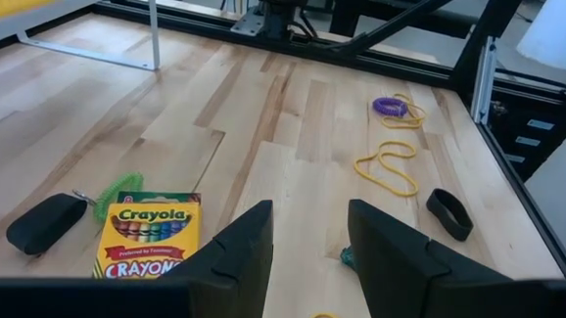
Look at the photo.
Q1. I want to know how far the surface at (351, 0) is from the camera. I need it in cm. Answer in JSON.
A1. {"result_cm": 87.5}

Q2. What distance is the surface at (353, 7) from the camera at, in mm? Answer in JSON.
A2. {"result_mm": 886}

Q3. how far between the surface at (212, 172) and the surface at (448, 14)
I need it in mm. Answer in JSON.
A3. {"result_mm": 804}

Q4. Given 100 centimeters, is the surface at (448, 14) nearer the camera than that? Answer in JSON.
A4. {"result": true}

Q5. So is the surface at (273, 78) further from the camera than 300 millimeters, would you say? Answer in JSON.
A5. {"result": true}

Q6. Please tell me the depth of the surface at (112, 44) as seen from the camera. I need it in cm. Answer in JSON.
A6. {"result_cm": 52.0}

